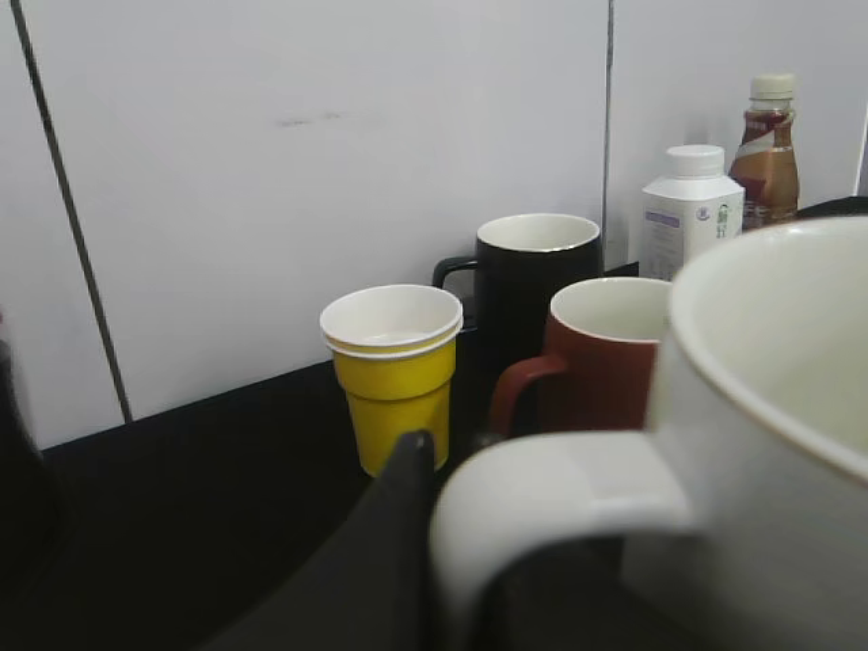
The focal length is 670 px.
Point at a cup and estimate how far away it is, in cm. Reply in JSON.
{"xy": [384, 387], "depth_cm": 32.1}
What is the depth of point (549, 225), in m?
0.47
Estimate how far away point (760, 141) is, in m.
0.56
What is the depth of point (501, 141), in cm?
50.7
